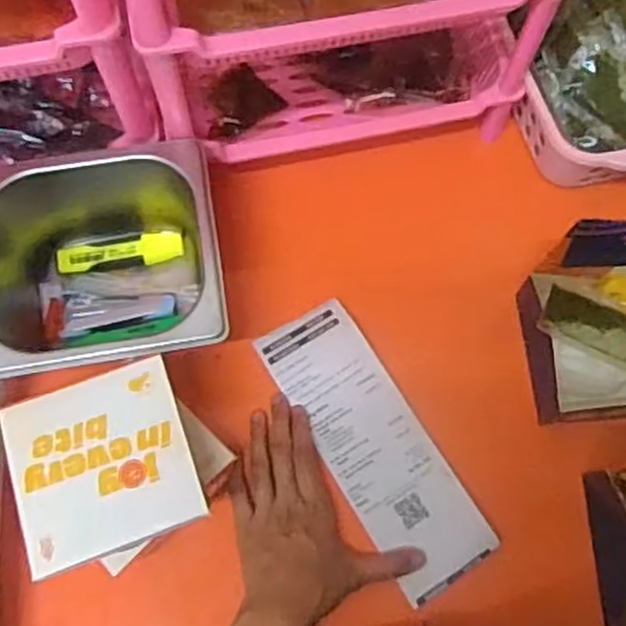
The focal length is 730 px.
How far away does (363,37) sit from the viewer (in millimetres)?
504

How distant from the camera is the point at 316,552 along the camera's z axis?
1.707 feet

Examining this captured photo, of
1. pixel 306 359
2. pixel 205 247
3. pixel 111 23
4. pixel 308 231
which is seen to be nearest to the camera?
pixel 111 23

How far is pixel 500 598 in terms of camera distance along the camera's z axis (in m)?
0.54

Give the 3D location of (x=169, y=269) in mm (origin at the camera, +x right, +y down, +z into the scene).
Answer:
(-119, -37, 608)

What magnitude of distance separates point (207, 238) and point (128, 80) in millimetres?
131

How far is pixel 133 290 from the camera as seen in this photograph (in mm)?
606

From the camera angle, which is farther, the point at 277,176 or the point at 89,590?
the point at 277,176

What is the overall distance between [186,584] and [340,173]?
360mm

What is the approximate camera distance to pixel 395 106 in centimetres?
64.7

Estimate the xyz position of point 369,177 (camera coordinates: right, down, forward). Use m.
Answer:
(0.052, -0.125, 0.666)

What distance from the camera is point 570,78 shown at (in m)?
0.59

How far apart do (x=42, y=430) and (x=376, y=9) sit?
1.196 feet

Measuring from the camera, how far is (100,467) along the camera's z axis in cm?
46.2

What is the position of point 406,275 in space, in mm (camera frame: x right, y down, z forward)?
(86, -35, 675)

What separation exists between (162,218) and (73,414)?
202mm

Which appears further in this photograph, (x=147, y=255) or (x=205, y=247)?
(x=147, y=255)

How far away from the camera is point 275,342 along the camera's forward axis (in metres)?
0.60

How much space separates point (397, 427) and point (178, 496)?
189 millimetres

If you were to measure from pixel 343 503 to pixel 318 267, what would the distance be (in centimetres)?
20.7

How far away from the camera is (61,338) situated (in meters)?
0.59

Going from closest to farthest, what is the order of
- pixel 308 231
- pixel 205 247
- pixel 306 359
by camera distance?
pixel 205 247 → pixel 306 359 → pixel 308 231

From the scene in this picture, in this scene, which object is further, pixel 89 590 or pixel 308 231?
pixel 308 231
